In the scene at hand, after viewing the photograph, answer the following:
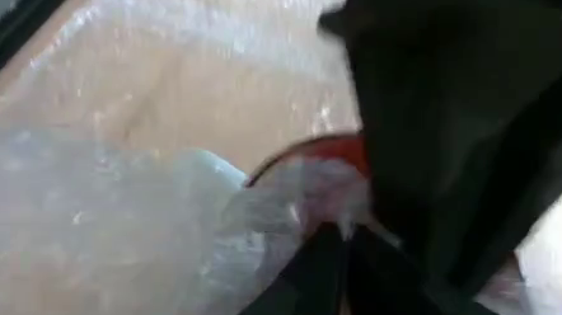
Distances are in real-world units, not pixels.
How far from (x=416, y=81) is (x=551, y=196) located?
1.30 inches

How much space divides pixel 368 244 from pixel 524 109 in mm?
41

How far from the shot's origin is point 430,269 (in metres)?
0.077

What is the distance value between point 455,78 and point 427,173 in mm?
17

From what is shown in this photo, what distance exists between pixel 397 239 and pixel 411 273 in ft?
0.037

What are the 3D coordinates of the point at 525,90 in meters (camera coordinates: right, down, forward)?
(0.039, -0.011, 0.063)

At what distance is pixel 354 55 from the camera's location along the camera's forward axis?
8.4 cm

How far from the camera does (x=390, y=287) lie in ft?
0.223

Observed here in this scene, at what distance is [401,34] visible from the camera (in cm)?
7.2

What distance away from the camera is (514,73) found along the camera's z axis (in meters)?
0.062

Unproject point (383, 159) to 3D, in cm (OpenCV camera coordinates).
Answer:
(2.0, 0.0, 8.1)

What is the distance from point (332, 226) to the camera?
10.1 centimetres

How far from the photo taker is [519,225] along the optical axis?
0.239ft

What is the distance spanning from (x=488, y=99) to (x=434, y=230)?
2.5 centimetres

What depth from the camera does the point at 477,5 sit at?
0.194 feet

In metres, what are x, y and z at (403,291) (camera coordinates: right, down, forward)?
(0.020, 0.022, 0.066)

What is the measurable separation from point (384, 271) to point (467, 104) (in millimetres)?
33

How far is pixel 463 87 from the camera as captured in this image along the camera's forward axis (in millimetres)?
63
